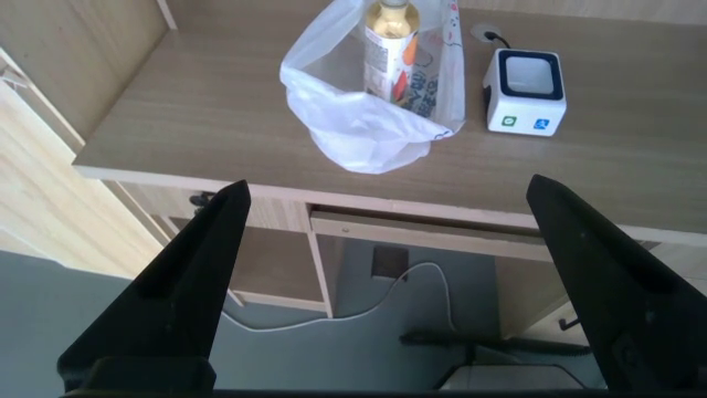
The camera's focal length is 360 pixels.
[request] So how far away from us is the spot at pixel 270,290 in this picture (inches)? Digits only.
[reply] 39.9
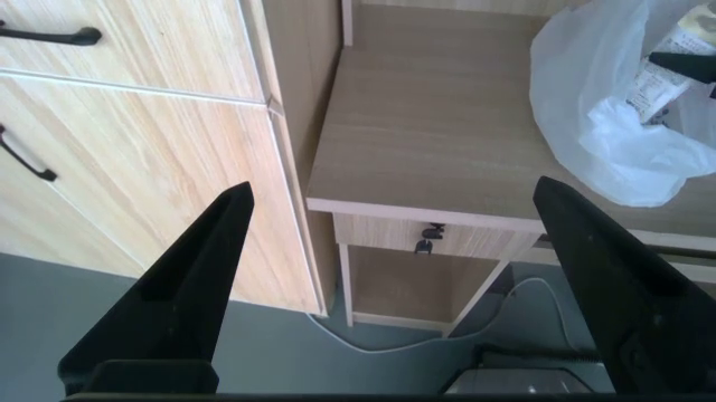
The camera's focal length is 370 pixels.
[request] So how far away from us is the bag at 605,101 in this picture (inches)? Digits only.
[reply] 14.5
